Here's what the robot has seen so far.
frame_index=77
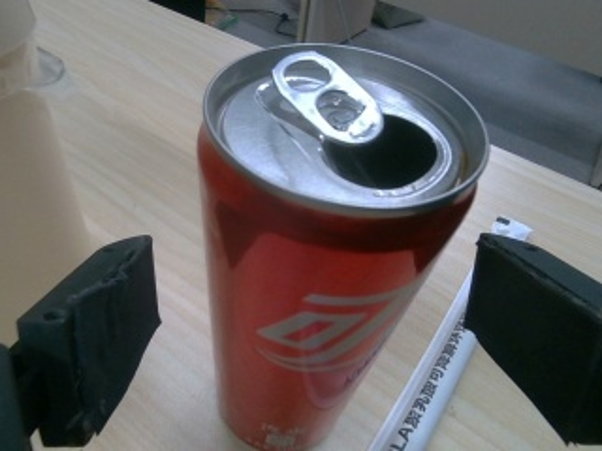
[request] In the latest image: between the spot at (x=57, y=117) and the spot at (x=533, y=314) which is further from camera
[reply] spot at (x=57, y=117)
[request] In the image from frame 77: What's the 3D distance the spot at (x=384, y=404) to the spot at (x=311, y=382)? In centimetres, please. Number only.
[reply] 9.2
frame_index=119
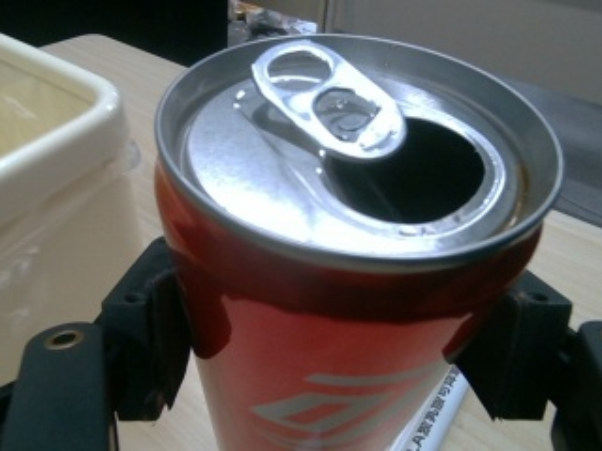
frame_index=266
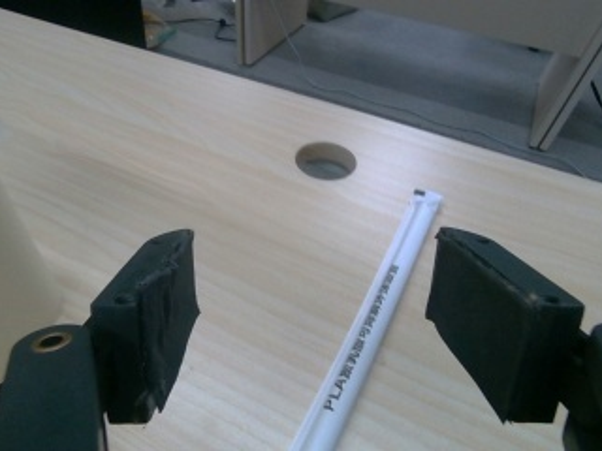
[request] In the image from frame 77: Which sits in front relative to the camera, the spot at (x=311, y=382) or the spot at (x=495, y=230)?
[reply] spot at (x=311, y=382)
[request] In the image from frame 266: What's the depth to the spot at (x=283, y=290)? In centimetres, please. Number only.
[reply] 24.8
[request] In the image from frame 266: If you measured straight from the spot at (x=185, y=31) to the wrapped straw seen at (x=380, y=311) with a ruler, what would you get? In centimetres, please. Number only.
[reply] 202.3
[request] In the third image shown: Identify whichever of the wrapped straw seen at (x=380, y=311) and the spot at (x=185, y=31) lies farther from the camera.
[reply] spot at (x=185, y=31)
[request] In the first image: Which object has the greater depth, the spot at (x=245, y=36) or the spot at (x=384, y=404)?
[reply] spot at (x=245, y=36)
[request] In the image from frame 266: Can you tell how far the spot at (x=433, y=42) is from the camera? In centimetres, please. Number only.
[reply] 204.8
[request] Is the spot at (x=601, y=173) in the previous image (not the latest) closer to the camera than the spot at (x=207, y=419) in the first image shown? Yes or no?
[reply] no
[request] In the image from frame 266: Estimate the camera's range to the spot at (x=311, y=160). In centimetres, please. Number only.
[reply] 35.1
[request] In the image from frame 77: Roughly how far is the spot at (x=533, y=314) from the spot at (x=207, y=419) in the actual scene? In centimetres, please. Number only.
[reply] 14.3
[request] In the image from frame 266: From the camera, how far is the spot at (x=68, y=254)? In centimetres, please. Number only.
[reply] 25.1
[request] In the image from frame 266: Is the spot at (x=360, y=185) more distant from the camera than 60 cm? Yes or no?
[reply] no
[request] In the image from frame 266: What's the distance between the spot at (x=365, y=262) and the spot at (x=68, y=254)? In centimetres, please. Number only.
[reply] 19.1
